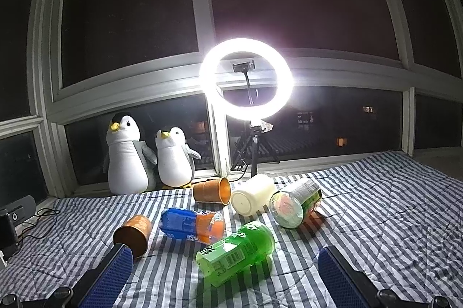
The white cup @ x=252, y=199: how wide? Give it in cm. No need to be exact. The white cup @ x=252, y=199 is approximately 8 centimetres in width.
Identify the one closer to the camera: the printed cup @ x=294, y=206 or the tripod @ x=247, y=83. The nearer to the camera, of the printed cup @ x=294, y=206 and the tripod @ x=247, y=83, is the printed cup.
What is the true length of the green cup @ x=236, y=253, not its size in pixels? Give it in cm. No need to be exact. From one end to the other, the green cup @ x=236, y=253 is roughly 13 centimetres.
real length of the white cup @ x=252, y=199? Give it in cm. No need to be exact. Physically, the white cup @ x=252, y=199 is about 12 centimetres in length.
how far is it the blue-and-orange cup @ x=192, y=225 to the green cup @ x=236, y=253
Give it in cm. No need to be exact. Taking depth into account, the blue-and-orange cup @ x=192, y=225 and the green cup @ x=236, y=253 are 12 centimetres apart.
